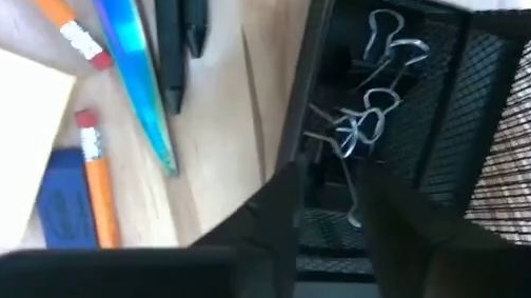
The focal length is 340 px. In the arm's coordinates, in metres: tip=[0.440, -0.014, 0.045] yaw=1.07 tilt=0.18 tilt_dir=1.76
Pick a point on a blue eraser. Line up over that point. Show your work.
Blue eraser: pixel (67, 212)
Where the gripper would land: (312, 135)
Error right in the image ~ -0.108 m
Error up in the image ~ -0.030 m
Image right, in the arm's axes = (cos(yaw), sin(yaw)) = (cos(1.07), sin(1.07)) = (0.480, 0.877)
Image up, in the arm's axes = (-sin(yaw), cos(yaw)) = (-0.877, 0.480)
Move = error right * image right + error up * image up = -0.108 * (0.480, 0.877) + (-0.030) * (-0.877, 0.480) = (-0.026, -0.109) m
Target = tip + move = (0.440, -0.014) + (-0.026, -0.109) = (0.414, -0.123) m
Distance to move = sqrt((-0.026)**2 + (-0.109)**2) = 0.112 m
Lined up before the move (within 0.02 m)? 0.112 >= 0.02, so no
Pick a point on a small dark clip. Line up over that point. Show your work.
Small dark clip: pixel (335, 200)
Where the gripper would land: (312, 135)
Error right in the image ~ 0.012 m
Error up in the image ~ -0.034 m
Image right, in the arm's axes = (cos(yaw), sin(yaw)) = (cos(1.07), sin(1.07)) = (0.480, 0.877)
Image up, in the arm's axes = (-sin(yaw), cos(yaw)) = (-0.877, 0.480)
Move = error right * image right + error up * image up = 0.012 * (0.480, 0.877) + (-0.034) * (-0.877, 0.480) = (0.036, -0.006) m
Target = tip + move = (0.440, -0.014) + (0.036, -0.006) = (0.476, -0.020) m
Distance to move = sqrt(0.036**2 + (-0.006)**2) = 0.036 m
Lined up before the move (within 0.02 m)? 0.036 >= 0.02, so no
